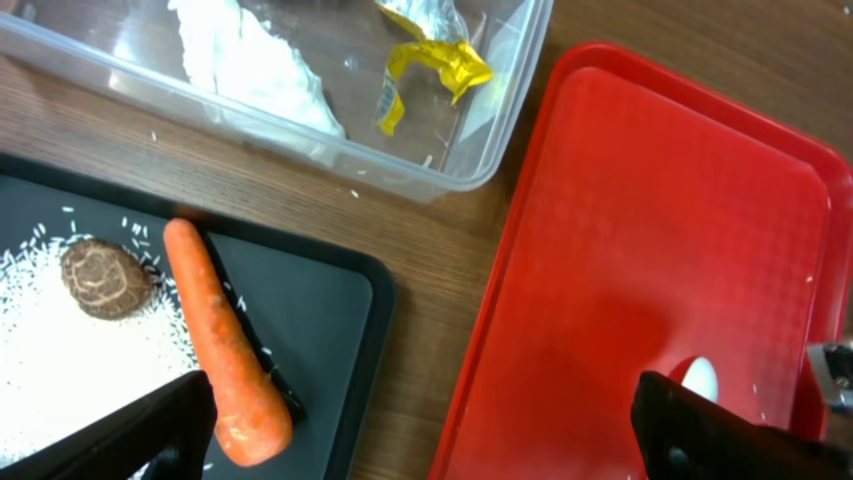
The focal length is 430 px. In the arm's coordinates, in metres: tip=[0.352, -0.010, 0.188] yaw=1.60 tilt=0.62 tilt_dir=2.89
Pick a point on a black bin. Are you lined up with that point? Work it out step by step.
Black bin: pixel (333, 320)
Spot straight below the gripper: (366, 330)
Gap right in the picture ≈ -0.021 m
Gap up in the picture ≈ 0.007 m
Picture right, in the arm's axes = (cos(yaw), sin(yaw)) = (cos(1.60), sin(1.60)) = (-0.029, 1.000)
Picture up, in the arm's axes = (-sin(yaw), cos(yaw)) = (-1.000, -0.029)
Move = gap right * picture right + gap up * picture up = -0.021 * (-0.029, 1.000) + 0.007 * (-1.000, -0.029) = (-0.006, -0.021) m
New position = tip + move = (0.352, -0.010) + (-0.006, -0.021) = (0.346, -0.031) m
Distance to move = sqrt((-0.006)^2 + (-0.021)^2) = 0.022 m
Lined up (within 0.02 m)? 0.022 >= 0.02, so no
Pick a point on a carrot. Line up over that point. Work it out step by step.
Carrot: pixel (228, 360)
Spot straight below the gripper: (366, 330)
Gap right in the picture ≈ -0.078 m
Gap up in the picture ≈ -0.015 m
Picture right, in the arm's axes = (cos(yaw), sin(yaw)) = (cos(1.60), sin(1.60)) = (-0.029, 1.000)
Picture up, in the arm's axes = (-sin(yaw), cos(yaw)) = (-1.000, -0.029)
Move = gap right * picture right + gap up * picture up = -0.078 * (-0.029, 1.000) + (-0.015) * (-1.000, -0.029) = (0.017, -0.078) m
New position = tip + move = (0.352, -0.010) + (0.017, -0.078) = (0.369, -0.088) m
Distance to move = sqrt(0.017^2 + (-0.078)^2) = 0.080 m
Already lined up (within 0.02 m)? 0.080 >= 0.02, so no
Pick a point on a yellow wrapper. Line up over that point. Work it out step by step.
Yellow wrapper: pixel (456, 66)
Spot straight below the gripper: (366, 330)
Gap right in the picture ≈ 0.051 m
Gap up in the picture ≈ 0.173 m
Picture right, in the arm's axes = (cos(yaw), sin(yaw)) = (cos(1.60), sin(1.60)) = (-0.029, 1.000)
Picture up, in the arm's axes = (-sin(yaw), cos(yaw)) = (-1.000, -0.029)
Move = gap right * picture right + gap up * picture up = 0.051 * (-0.029, 1.000) + 0.173 * (-1.000, -0.029) = (-0.174, 0.046) m
New position = tip + move = (0.352, -0.010) + (-0.174, 0.046) = (0.178, 0.036) m
Distance to move = sqrt((-0.174)^2 + 0.046^2) = 0.180 m
Already lined up (within 0.02 m)? 0.180 >= 0.02, so no
